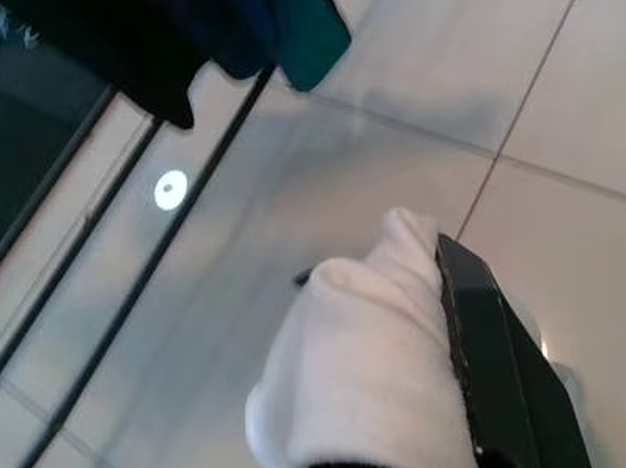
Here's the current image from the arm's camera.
<question>camera to the white cloth near <357, 387> distance pls
I need it in centimeters. Reply in plain English.</question>
<answer>Seen from the camera, the white cloth near <357, 387> lies at a depth of 7.3 cm.</answer>
<question>Depth to the spot at pixel <178, 365>, please. I need it in centimeters. Reply in plain English.</question>
<answer>The camera depth at the spot at pixel <178, 365> is 80.6 cm.</answer>
<question>the depth at the spot at pixel <543, 451>, in centimeters? Reply in plain English.</question>
<answer>The spot at pixel <543, 451> is at a depth of 6.7 cm.</answer>
<question>What's the length of the vector from the spot at pixel <386, 391> to the white cloth near <357, 387>, in centimeters? Reply in plain English.</question>
<answer>In the real scene, the spot at pixel <386, 391> and the white cloth near <357, 387> are separated by 0.3 cm, point to point.</answer>
<question>The spot at pixel <543, 451> to the spot at pixel <5, 231>, how far, in centimeters? Reply in plain English.</question>
<answer>distance from the spot at pixel <543, 451> to the spot at pixel <5, 231> is roughly 111.9 cm</answer>
<question>Of the spot at pixel <213, 346> and the spot at pixel <386, 391>, which sits deeper in the scene? Reply in plain English.</question>
<answer>Comparing the spot at pixel <213, 346> with the spot at pixel <386, 391>, the object at greater depth is the spot at pixel <213, 346>.</answer>
<question>Are the camera and the spot at pixel <357, 126> more than 140 cm apart?</question>
<answer>no</answer>
<question>I'd like to know the distance between the spot at pixel <213, 346> and the spot at pixel <178, 365>. I need it in centimeters. Reply in plain English.</question>
<answer>Going straight from the spot at pixel <213, 346> to the spot at pixel <178, 365> covers 4.8 cm.</answer>
